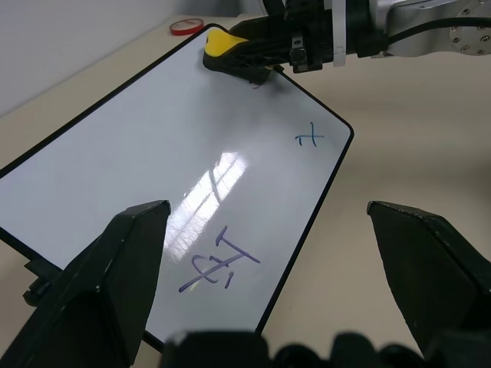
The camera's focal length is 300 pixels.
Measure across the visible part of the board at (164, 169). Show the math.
True span ~ 20.4 cm
Endpoints: (80, 115), (296, 254)
Span in pixels = sqrt((296 - 80)**2 + (254 - 115)**2) = 257 px
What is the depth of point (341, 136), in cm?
35.1
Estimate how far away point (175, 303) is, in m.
0.200
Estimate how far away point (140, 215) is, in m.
0.081
